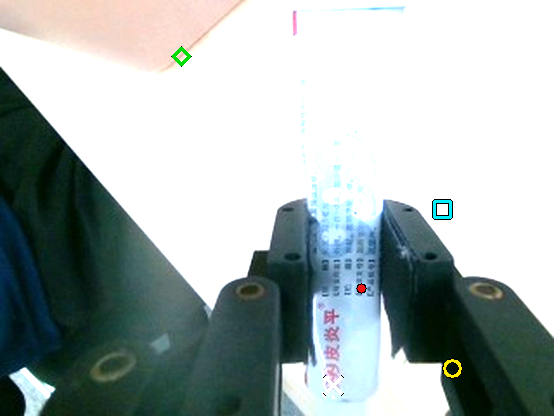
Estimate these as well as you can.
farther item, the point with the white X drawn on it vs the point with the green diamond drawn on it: the point with the green diamond drawn on it
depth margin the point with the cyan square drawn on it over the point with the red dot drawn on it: 11.9 centimetres
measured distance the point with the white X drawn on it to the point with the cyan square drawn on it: 14.4 centimetres
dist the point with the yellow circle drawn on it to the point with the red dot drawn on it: 3.1 centimetres
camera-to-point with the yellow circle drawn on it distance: 6.9 centimetres
